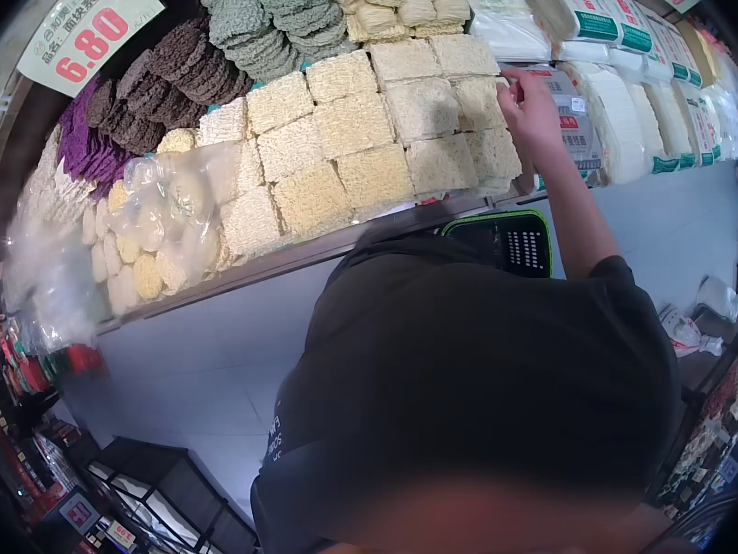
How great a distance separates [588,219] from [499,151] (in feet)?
0.867

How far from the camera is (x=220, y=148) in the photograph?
1.536 ft

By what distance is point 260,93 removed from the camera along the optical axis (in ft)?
1.457

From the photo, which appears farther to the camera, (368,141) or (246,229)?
(246,229)

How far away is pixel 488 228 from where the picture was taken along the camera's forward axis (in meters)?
1.311

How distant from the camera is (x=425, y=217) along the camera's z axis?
76.1 cm

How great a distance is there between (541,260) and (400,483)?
102.5 centimetres

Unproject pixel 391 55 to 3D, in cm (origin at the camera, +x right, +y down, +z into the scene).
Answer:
(4.6, -43.2, 42.7)

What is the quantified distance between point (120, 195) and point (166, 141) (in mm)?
214

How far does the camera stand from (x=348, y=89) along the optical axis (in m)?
0.442

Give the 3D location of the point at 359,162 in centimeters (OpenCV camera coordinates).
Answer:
(-1.7, -20.3, 47.7)

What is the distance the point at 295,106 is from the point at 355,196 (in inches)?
8.36

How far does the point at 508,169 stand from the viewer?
19.07 inches

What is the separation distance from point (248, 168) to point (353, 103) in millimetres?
237

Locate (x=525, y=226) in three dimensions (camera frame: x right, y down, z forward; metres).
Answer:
(0.685, -0.218, 1.089)

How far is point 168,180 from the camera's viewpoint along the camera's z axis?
42.1 centimetres

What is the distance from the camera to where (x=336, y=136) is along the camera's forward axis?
45.2 cm

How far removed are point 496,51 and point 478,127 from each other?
30.9cm

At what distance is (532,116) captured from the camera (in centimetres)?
28.0
